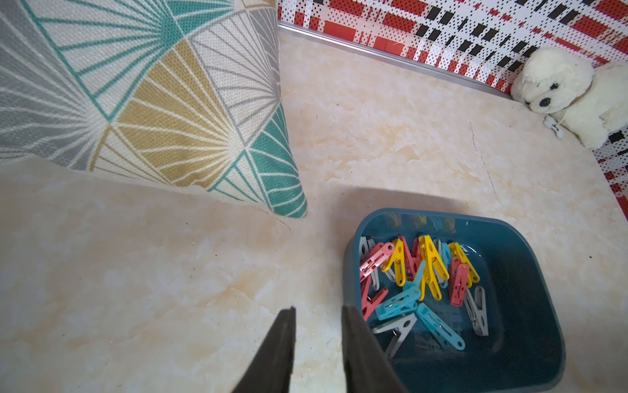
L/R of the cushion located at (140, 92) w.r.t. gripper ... left
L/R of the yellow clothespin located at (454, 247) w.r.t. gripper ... right
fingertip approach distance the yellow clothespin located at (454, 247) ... 18.5 centimeters
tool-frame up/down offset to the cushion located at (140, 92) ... 7.9 centimeters up
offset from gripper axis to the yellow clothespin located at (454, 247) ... 19.5 centimeters right; 11.7 centimeters down
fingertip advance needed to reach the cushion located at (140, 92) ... 8.8 centimeters
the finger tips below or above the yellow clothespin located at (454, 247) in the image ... below
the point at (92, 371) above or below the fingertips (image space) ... below
